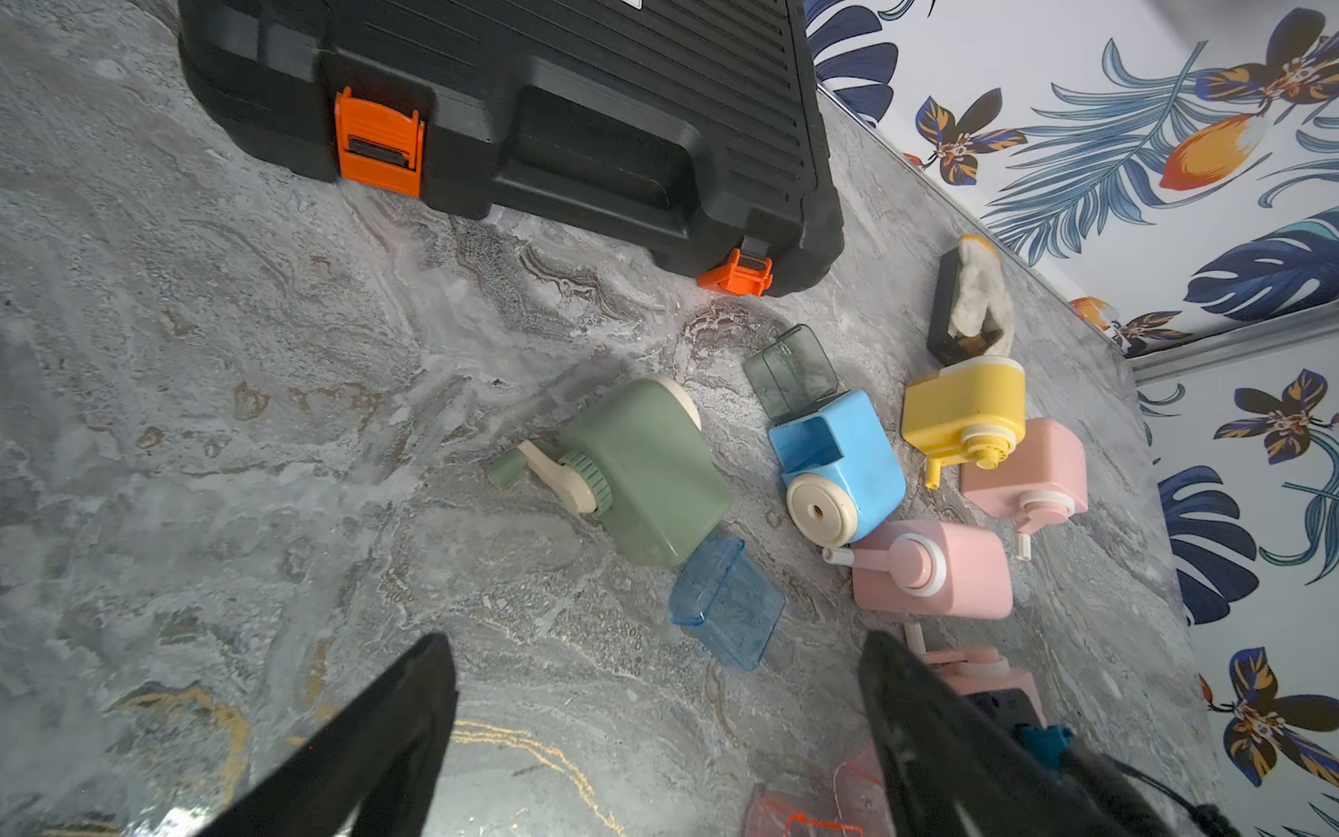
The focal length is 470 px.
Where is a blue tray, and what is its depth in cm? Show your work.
Position in the image: (724, 602)
Opposite edges: (699, 641), (759, 568)
Apparent size = √((759 - 699)² + (641 - 568)²) = 94 px
Real size ≈ 5.2 cm
Depth = focal length · real size / apparent size = 470 · 5.2 / 94 = 26.0 cm
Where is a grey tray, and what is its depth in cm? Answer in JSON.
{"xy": [789, 369], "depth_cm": 37.3}
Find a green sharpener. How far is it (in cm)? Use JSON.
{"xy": [645, 470], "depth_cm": 23.0}
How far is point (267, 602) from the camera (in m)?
0.195
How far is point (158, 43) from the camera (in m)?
0.235
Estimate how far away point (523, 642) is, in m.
0.234
